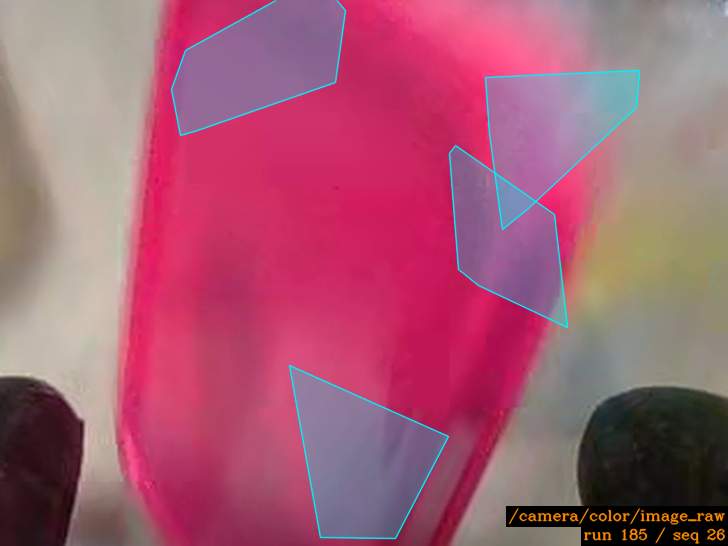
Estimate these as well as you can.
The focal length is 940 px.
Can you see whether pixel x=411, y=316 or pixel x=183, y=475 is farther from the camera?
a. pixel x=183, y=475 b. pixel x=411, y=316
a. pixel x=183, y=475
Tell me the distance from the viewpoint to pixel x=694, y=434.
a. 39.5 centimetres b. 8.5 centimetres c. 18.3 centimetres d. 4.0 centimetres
b. 8.5 centimetres
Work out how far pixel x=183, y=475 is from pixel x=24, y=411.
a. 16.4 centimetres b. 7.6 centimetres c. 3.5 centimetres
c. 3.5 centimetres
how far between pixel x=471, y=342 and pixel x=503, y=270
0.6 centimetres
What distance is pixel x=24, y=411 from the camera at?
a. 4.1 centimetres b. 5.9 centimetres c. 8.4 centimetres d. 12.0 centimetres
c. 8.4 centimetres
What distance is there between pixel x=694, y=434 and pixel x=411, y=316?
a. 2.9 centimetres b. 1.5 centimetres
a. 2.9 centimetres
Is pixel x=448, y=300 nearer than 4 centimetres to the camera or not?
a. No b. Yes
a. No
